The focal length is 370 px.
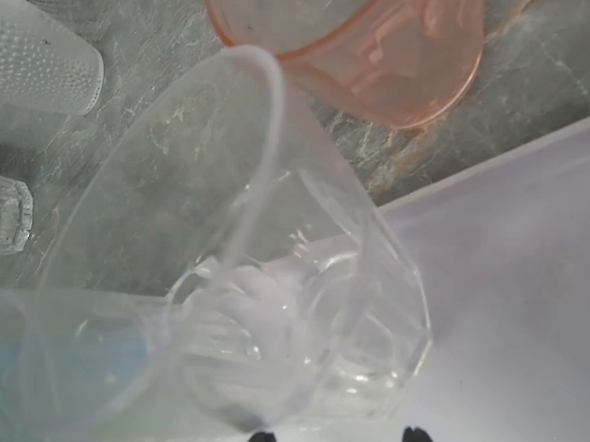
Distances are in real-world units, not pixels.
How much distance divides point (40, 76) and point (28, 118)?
150 millimetres

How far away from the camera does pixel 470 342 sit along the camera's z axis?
4.82 inches

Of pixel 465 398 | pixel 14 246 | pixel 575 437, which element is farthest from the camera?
pixel 14 246

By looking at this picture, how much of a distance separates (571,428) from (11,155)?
513mm

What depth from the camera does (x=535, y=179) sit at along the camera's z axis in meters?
0.115

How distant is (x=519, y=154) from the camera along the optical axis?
11.2cm

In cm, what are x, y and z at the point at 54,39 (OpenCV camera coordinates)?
(-16.7, -11.9, 28.8)

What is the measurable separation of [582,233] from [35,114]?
1.509 ft

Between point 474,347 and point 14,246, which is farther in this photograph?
point 14,246

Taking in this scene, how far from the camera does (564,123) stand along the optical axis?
115 mm

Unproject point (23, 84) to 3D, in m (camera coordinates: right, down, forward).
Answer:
(-0.185, -0.087, 0.283)

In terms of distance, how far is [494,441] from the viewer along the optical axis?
0.114 meters

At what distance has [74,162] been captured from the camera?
333mm

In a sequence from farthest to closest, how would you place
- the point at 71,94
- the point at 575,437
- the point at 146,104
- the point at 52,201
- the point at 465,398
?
the point at 52,201 > the point at 71,94 > the point at 146,104 > the point at 465,398 > the point at 575,437

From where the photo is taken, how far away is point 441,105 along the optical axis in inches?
5.46

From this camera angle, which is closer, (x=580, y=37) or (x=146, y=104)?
(x=580, y=37)

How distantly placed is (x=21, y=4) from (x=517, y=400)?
0.358 m

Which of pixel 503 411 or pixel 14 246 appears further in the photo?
pixel 14 246

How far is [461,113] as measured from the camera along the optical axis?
0.137 meters

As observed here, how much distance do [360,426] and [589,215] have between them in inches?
4.37

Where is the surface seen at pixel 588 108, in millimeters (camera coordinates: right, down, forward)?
(97, -35, 111)

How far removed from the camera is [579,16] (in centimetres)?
11.6

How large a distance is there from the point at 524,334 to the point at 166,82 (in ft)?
0.820
